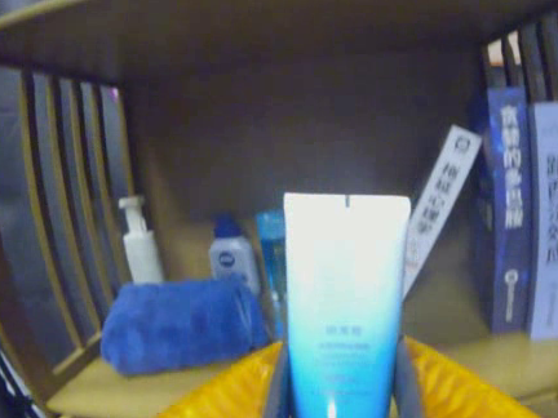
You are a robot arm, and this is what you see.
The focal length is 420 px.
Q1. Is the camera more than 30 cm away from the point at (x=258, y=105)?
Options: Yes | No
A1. Yes

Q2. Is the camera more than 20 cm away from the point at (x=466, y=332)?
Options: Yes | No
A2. Yes

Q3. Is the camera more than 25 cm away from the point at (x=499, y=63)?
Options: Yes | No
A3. Yes

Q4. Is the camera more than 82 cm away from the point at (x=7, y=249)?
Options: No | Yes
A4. No

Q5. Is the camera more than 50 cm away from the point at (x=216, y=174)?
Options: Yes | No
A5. Yes

